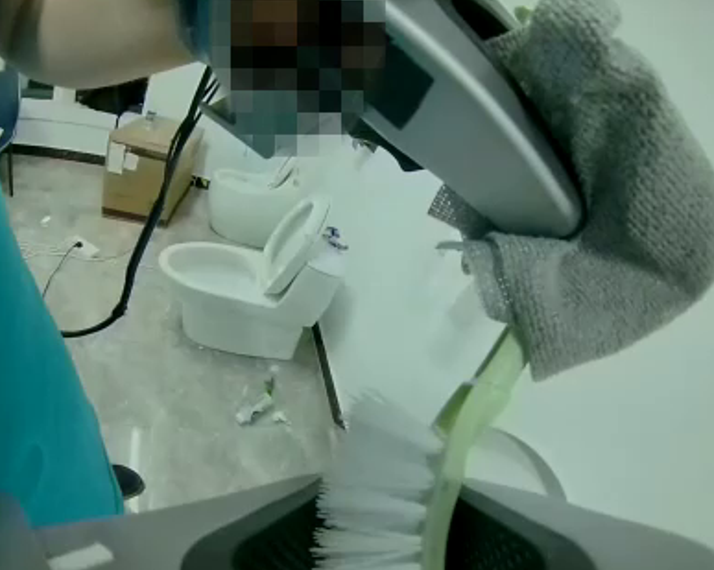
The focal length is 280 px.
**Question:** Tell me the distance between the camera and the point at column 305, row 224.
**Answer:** 113.2cm

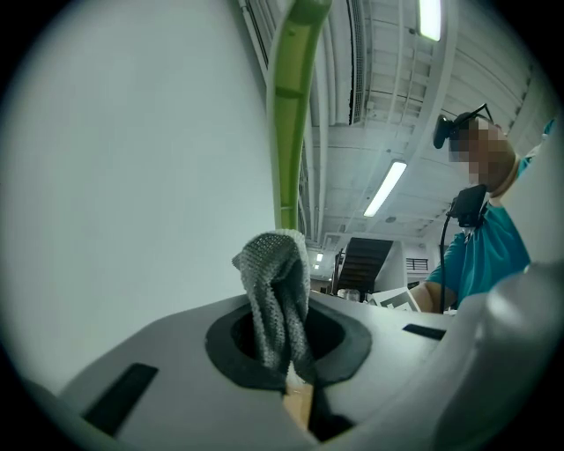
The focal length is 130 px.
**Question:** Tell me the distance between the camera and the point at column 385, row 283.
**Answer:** 289.8cm

